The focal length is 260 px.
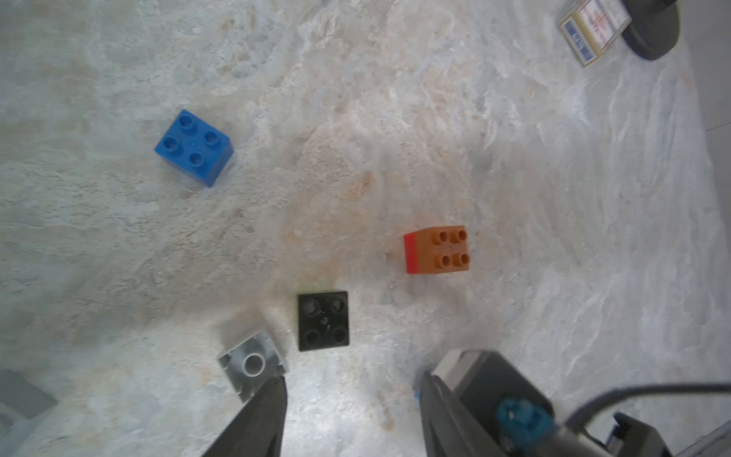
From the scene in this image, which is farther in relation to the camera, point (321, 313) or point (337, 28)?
point (337, 28)

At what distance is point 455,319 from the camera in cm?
22.0

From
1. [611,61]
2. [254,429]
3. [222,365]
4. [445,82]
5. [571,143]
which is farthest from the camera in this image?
[611,61]

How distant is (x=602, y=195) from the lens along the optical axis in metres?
0.295

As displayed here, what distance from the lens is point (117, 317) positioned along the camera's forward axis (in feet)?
0.495

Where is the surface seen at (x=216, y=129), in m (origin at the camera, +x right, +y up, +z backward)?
(-0.088, 0.066, -0.162)

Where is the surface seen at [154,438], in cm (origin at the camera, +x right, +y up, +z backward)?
(-11.9, -11.0, -15.1)

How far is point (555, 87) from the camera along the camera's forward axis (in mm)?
288

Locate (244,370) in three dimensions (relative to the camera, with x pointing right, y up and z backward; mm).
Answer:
(-66, -72, -152)

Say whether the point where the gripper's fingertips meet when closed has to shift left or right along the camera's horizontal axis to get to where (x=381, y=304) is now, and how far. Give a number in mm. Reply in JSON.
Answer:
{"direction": "right", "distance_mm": 21}

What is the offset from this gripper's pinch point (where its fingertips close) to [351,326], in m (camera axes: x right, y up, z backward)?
(-0.003, -0.010, -0.097)

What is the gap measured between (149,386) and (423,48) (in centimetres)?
32.3

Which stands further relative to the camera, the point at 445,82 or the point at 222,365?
the point at 445,82

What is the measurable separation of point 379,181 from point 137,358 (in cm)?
19.6

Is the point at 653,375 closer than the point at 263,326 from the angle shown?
No

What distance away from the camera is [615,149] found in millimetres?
310

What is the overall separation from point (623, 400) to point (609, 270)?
12.9 centimetres

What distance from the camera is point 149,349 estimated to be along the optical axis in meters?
0.154

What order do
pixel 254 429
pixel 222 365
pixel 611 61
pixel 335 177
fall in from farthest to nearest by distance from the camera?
1. pixel 611 61
2. pixel 335 177
3. pixel 222 365
4. pixel 254 429

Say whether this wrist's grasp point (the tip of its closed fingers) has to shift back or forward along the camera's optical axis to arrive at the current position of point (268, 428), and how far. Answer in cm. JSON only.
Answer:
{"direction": "back", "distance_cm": 2.0}

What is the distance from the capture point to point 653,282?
12.13 inches

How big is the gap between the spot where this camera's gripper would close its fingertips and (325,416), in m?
0.111

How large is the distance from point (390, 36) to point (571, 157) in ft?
0.767

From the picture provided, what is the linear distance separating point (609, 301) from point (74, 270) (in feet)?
1.525

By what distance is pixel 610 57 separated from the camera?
0.324 meters

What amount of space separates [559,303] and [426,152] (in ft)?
0.650

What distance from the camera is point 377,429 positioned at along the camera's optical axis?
0.192m
